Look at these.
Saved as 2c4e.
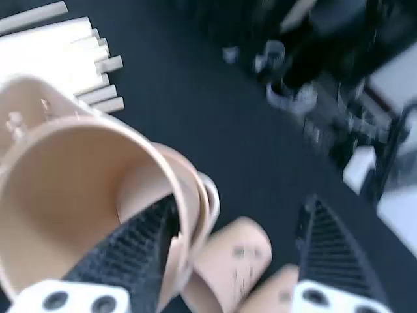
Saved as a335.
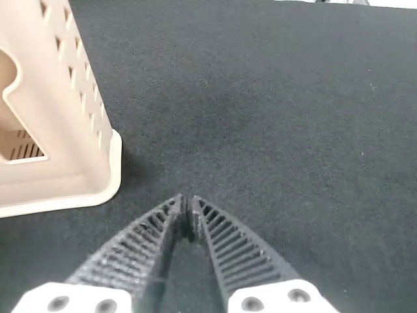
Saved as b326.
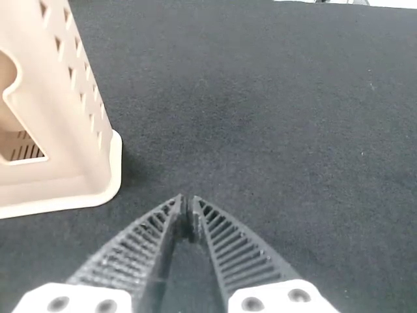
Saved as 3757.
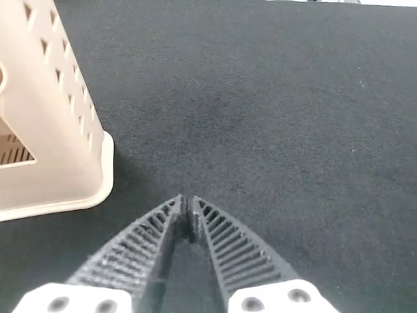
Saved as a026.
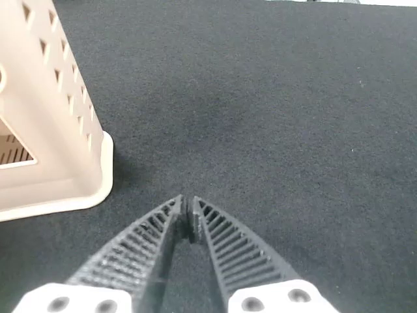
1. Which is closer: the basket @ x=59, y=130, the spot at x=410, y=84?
The basket @ x=59, y=130.
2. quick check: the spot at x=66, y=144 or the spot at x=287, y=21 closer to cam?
The spot at x=66, y=144.
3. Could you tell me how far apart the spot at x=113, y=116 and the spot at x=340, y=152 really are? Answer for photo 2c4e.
Approximately 106.1 centimeters.
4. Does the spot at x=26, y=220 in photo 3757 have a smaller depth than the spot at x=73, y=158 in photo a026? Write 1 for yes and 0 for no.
0
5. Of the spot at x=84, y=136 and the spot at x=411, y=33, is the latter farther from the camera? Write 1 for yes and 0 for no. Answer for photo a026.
1
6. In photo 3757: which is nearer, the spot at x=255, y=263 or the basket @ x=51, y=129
The spot at x=255, y=263.
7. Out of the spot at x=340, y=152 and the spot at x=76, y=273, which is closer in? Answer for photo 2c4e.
The spot at x=76, y=273.
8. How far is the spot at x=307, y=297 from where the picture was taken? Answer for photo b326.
Approximately 7.8 centimeters.
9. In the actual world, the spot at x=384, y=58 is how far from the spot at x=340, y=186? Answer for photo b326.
Approximately 17.0 centimeters.
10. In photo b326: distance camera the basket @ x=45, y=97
Approximately 12.5 centimeters.
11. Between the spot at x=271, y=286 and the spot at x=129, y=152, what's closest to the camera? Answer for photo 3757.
The spot at x=271, y=286.
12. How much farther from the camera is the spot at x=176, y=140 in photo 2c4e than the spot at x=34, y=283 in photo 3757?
19.3 centimeters.
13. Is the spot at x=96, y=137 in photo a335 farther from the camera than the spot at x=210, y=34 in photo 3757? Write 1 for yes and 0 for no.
0
